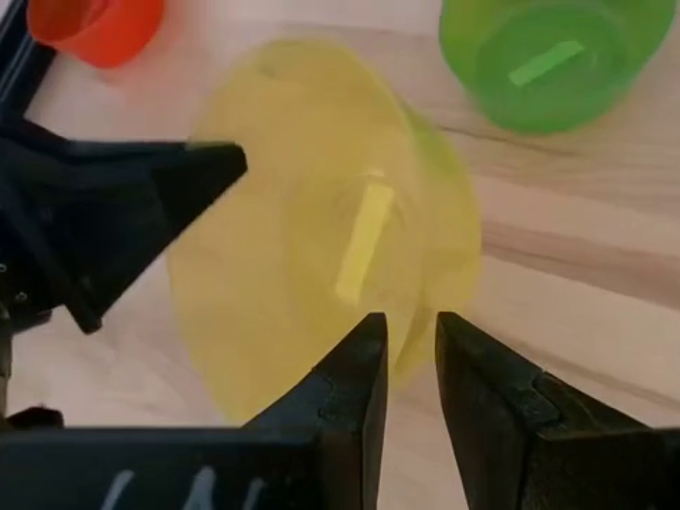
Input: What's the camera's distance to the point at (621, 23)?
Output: Roughly 25.5 centimetres
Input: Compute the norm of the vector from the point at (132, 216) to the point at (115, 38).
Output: Roughly 34.4 centimetres
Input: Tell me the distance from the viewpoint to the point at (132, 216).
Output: Roughly 16.6 centimetres
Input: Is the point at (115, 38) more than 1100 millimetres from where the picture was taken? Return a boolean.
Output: False
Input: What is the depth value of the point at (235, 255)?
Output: Roughly 20.1 centimetres
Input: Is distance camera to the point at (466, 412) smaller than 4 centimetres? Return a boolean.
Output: False
